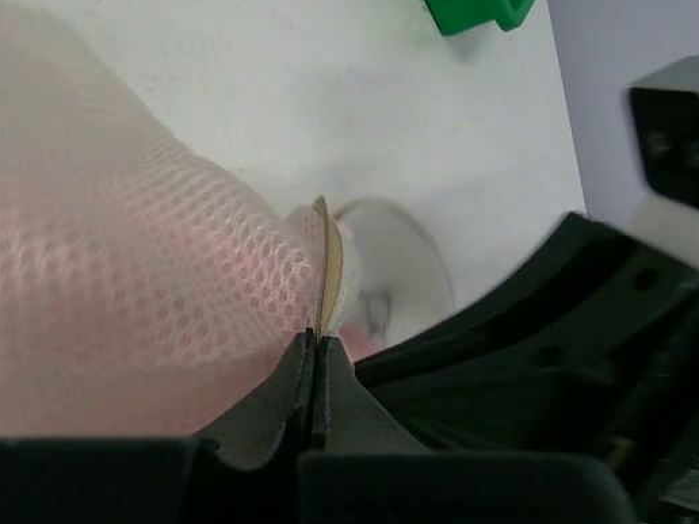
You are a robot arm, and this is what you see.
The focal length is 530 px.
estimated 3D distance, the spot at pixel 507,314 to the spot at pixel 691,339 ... 5.1 centimeters
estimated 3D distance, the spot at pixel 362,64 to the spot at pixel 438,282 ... 16.3 centimeters
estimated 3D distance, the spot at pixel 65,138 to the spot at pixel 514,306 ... 17.3 centimeters
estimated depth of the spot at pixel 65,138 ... 19.8 centimeters
